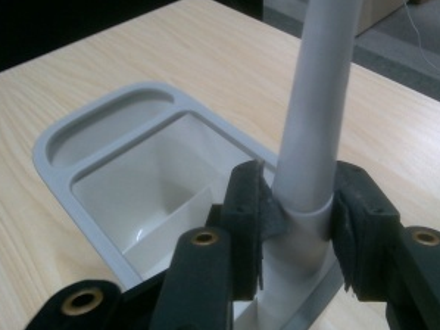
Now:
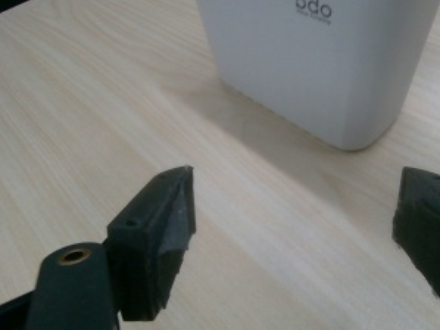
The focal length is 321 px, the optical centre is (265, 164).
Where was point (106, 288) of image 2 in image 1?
on the gripper
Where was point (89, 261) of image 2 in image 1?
on the gripper
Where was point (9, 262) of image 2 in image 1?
out of view
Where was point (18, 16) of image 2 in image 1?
out of view
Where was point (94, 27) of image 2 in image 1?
[5, 147]
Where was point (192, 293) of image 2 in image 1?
out of view
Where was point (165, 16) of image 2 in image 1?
hidden
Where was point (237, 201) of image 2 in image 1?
out of view
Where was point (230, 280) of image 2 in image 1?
out of view
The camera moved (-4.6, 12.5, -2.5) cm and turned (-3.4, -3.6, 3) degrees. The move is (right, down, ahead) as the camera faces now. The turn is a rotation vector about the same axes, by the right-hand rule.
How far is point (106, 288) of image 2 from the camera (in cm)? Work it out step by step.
In image 1: it moves with the camera, so can't triangulate
Estimated depth ≈ 5.5 cm
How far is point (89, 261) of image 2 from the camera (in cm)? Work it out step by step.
In image 1: it moves with the camera, so can't triangulate
Estimated depth ≈ 6.2 cm
